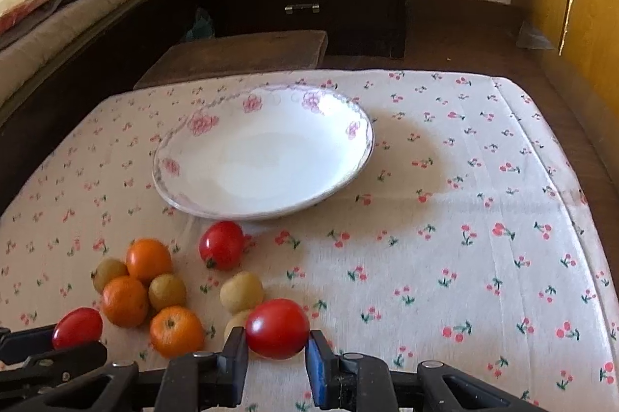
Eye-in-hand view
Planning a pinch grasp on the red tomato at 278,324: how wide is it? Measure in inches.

1.0 inches.

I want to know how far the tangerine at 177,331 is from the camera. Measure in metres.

0.208 metres.

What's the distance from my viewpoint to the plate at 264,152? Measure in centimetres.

32.3 centimetres.

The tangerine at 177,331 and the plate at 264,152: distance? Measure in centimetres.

18.6 centimetres.

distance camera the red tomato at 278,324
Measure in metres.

0.138 metres.

